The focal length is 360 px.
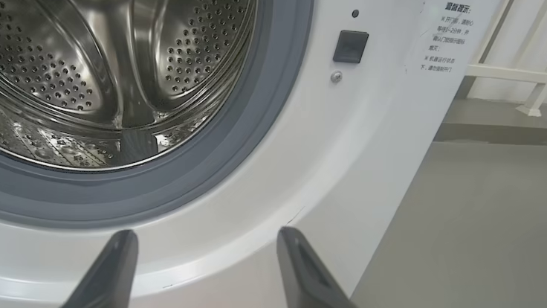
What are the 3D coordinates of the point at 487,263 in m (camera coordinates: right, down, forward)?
(0.528, 0.274, 0.956)

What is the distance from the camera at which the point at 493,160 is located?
58.94 inches

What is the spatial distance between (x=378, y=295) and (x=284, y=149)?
55.5 centimetres

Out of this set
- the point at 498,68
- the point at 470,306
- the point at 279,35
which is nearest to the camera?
the point at 279,35

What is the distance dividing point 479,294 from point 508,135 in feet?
3.01

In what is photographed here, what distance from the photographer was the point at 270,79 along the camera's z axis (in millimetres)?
300

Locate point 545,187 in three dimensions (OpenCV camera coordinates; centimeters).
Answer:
(93.0, 12.3, 139.0)

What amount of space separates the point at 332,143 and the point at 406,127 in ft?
0.19

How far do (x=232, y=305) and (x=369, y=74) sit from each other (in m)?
0.27

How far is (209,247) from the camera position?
0.35 m

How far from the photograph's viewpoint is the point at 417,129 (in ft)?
1.05

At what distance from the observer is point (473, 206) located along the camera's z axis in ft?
3.86

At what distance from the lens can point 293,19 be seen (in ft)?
0.91

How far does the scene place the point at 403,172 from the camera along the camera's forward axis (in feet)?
1.11

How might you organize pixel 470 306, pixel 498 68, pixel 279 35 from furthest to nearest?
pixel 498 68 > pixel 470 306 > pixel 279 35

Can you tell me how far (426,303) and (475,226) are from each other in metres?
0.42

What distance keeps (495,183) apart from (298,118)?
126.0cm

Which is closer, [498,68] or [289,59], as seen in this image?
[289,59]

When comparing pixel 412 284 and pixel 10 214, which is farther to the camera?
pixel 412 284

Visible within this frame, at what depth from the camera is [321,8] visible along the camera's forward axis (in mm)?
279

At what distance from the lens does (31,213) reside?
0.955 feet

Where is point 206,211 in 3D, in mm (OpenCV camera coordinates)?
(-62, 54, 333)

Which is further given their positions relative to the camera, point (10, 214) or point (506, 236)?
point (506, 236)
